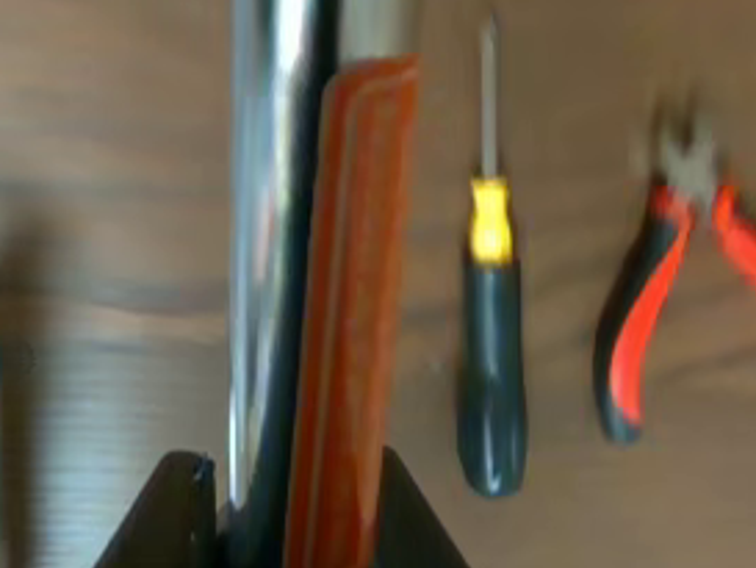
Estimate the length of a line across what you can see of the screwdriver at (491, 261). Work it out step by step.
Physical span ≈ 14.6 cm
Endpoints: (491, 15), (491, 494)
Span in the image = 494 - 15 = 479 px
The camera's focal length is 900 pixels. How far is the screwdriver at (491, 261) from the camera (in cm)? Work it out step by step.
Distance from the camera = focal length × physical span / span in the image = 900 × 14.6 / 479 = 27.4 cm
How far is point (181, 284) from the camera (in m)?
0.27
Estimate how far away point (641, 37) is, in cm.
27.6
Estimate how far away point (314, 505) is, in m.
0.06
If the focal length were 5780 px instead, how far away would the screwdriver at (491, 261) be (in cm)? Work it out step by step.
Distance from the camera = focal length × physical span / span in the image = 5780 × 14.6 / 479 = 176.2 cm
